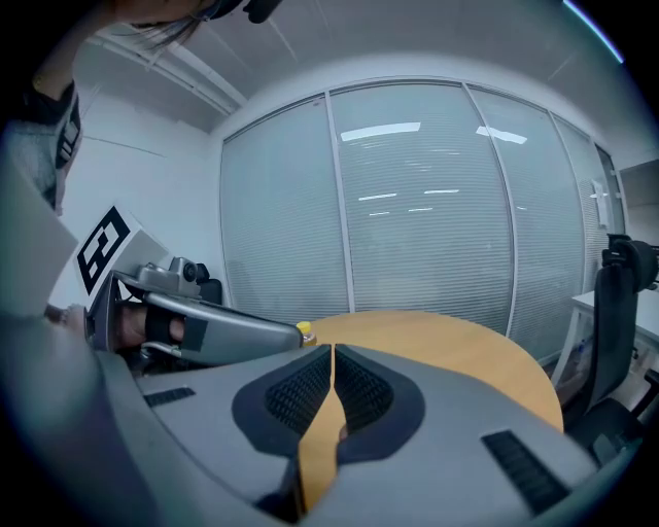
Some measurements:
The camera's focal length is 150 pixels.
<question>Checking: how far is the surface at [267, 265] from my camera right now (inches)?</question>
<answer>43.5 in</answer>
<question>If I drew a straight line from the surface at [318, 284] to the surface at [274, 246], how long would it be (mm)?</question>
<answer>421 mm</answer>
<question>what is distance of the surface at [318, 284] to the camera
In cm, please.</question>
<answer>101.3 cm</answer>
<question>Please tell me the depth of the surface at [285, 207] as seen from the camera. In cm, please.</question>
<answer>101.4 cm</answer>
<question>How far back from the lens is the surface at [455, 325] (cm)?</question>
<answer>57.0 cm</answer>
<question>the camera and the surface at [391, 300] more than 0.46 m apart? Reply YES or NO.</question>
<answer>YES</answer>
